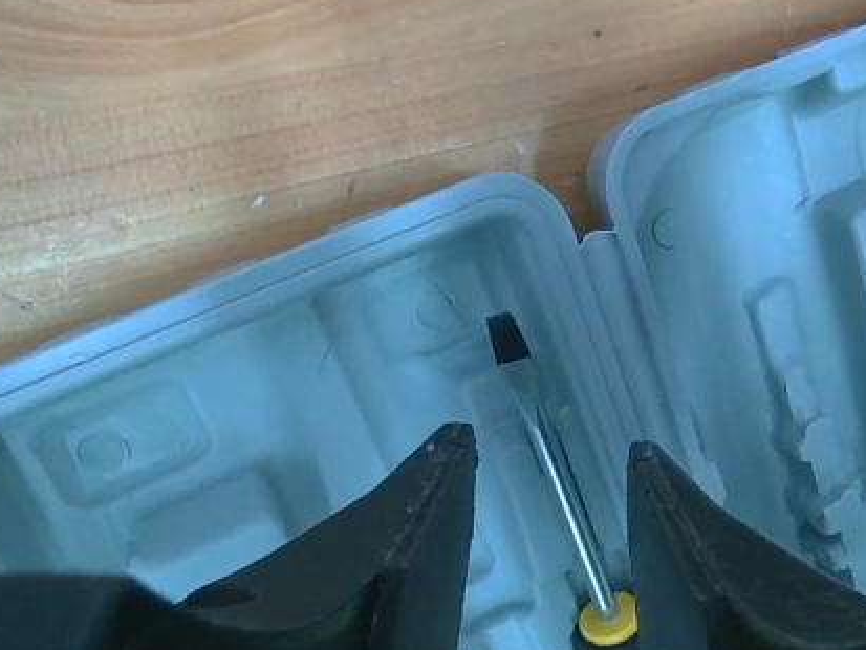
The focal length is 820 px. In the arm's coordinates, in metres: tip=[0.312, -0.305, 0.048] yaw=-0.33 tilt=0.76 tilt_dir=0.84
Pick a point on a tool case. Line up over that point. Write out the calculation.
Tool case: at (843, 298)
Where the gripper would land: (519, 425)
Error right in the image ≈ 0.083 m
Error up in the image ≈ 0.023 m
Image right, in the arm's axes = (cos(yaw), sin(yaw)) = (cos(-0.33), sin(-0.33)) = (0.946, -0.324)
Image up, in the arm's axes = (-sin(yaw), cos(yaw)) = (0.324, 0.946)
Move = error right · image right + error up · image up = 0.083 · (0.946, -0.324) + 0.023 · (0.324, 0.946) = (0.086, -0.005) m
Goal = tip + move = (0.312, -0.305) + (0.086, -0.005) = (0.398, -0.310) m
Length of the move = √(0.086² + (-0.005)²) = 0.086 m
Lined up to begin with (within 0.02 m)? 0.086 ≥ 0.02, so no
